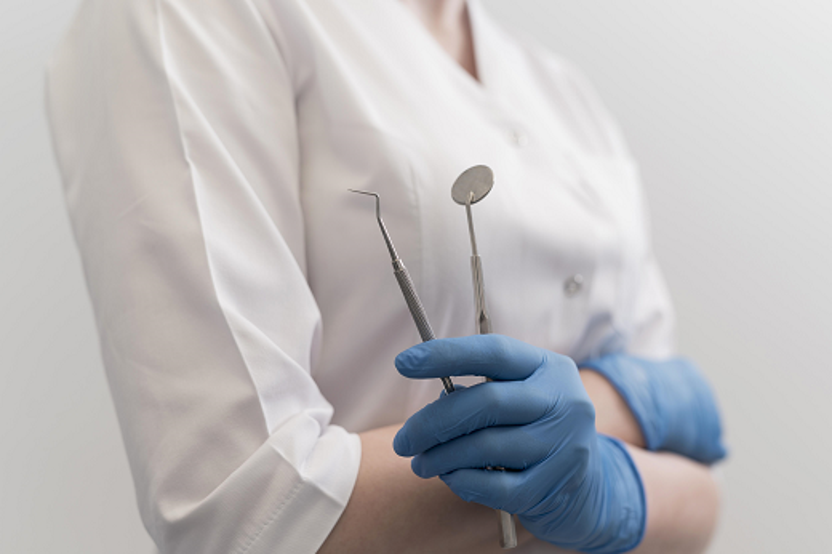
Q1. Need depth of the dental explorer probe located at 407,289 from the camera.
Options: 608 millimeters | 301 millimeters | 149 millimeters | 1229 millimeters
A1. 301 millimeters

